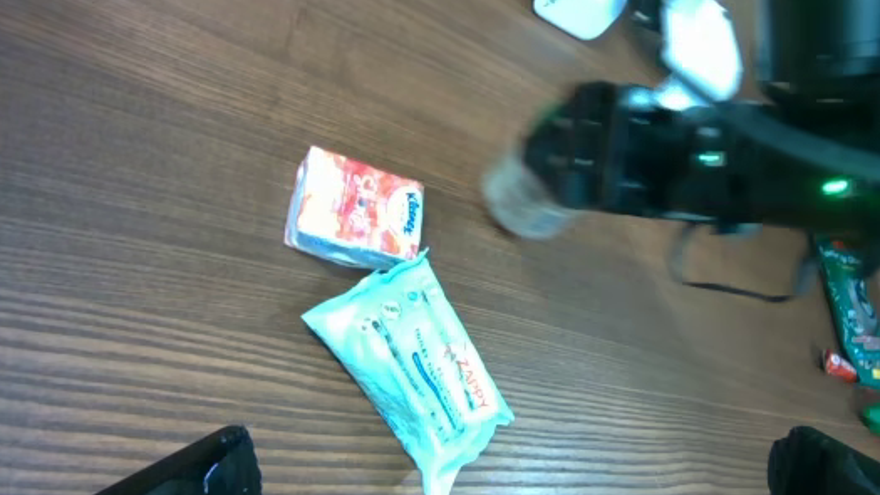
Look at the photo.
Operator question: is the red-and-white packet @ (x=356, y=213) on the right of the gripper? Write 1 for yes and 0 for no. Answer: 0
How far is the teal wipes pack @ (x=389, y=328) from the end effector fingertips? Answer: 20.9 centimeters
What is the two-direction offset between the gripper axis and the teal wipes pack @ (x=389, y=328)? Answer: left 7.1 centimeters, down 8.8 centimeters
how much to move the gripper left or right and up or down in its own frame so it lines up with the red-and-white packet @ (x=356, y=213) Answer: left 9.3 centimeters, down 3.7 centimeters
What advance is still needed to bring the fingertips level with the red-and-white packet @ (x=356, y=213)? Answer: 21.4 centimeters
